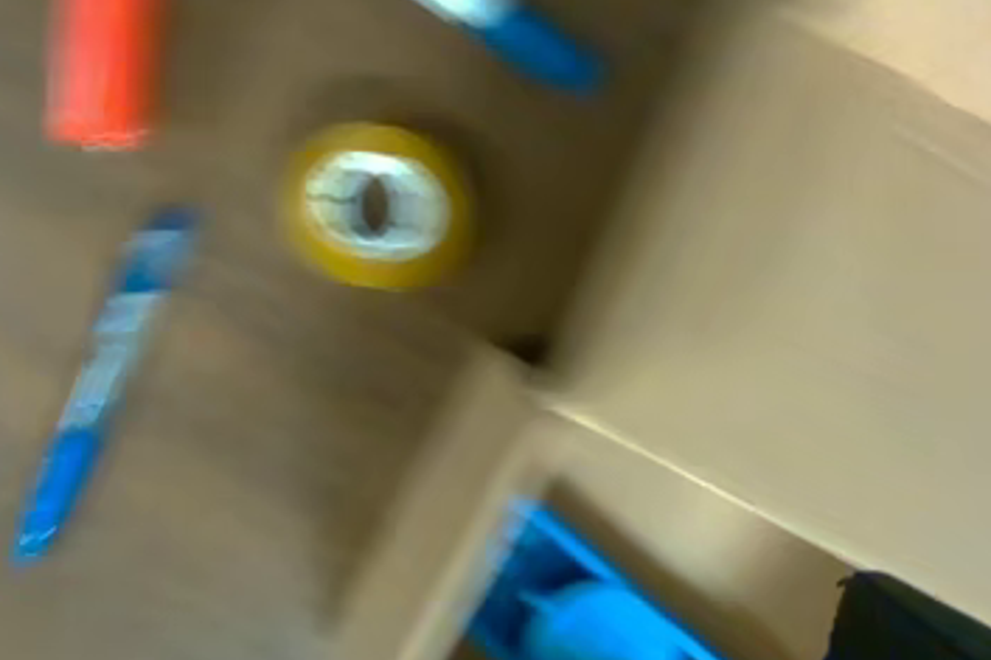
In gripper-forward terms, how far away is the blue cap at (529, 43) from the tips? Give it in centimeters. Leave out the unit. 24.5
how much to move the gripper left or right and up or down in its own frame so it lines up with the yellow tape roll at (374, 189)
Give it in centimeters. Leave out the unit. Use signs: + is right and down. (-0.8, 3.2)
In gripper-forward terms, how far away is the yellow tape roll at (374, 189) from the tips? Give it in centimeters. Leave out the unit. 22.8
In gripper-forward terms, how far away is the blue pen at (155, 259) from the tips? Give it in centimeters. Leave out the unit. 22.4
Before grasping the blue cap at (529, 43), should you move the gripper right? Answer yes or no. yes
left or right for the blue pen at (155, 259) left
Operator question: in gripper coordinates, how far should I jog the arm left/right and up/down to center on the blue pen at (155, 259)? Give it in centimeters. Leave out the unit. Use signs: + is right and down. (-8.5, 5.7)
